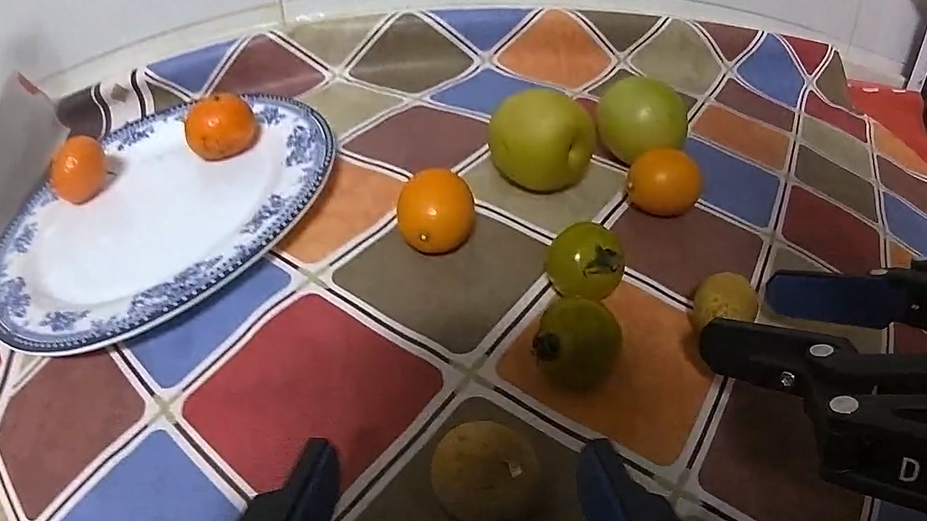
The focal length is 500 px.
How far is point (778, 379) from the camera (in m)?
0.12
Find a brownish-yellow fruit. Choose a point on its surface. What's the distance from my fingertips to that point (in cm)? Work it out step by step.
Where the fingertips would meet: pixel (456, 450), depth ≈ 13.1 cm
Brownish-yellow fruit: pixel (482, 473), depth ≈ 11.8 cm
Forward = object depth - fingertip depth = 11.8 - 13.1 = -1.3 cm
Right of the fingertips ≈ 0.6 cm
Down from the fingertips ≈ 0.3 cm
Total distance = √(forward² + right² + down²) = √((-1.3)² + 0.6² + 0.3²) = 1.5 cm
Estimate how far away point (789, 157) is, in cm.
27.1
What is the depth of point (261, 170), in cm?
23.8
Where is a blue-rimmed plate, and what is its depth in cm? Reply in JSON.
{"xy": [165, 234], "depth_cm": 21.2}
